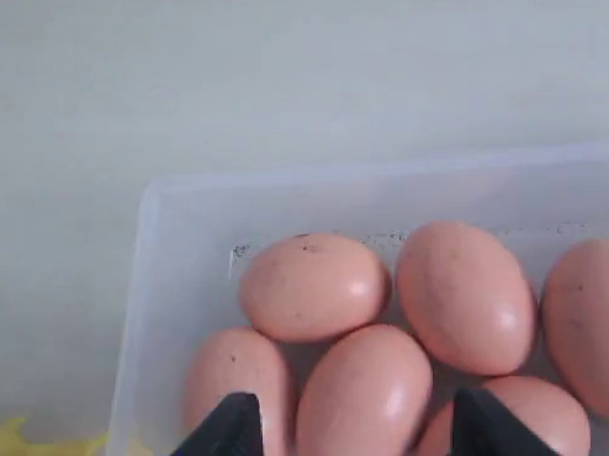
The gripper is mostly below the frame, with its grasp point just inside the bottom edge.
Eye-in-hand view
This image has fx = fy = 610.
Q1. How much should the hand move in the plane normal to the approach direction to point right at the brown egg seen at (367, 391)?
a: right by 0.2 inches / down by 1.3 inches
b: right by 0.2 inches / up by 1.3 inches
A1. a

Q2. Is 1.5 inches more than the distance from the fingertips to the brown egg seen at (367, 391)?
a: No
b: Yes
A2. a

